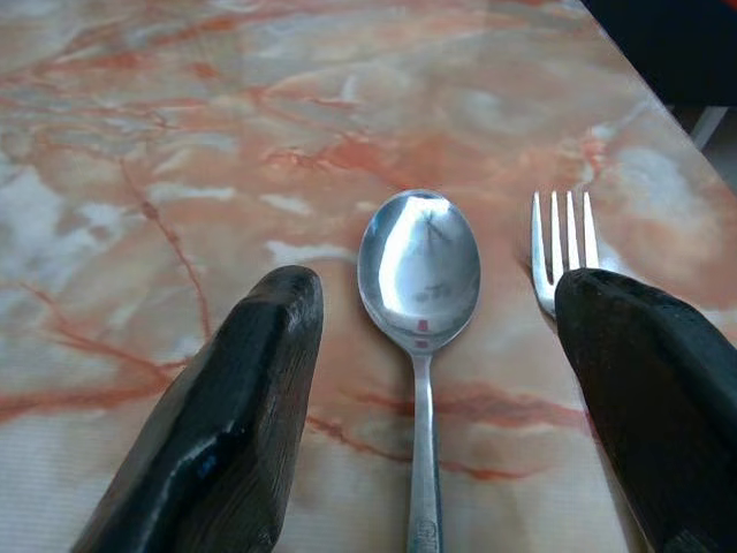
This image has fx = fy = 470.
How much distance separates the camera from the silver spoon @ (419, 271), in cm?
15
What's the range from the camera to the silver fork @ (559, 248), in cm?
16
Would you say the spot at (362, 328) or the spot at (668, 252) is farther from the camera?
spot at (668, 252)
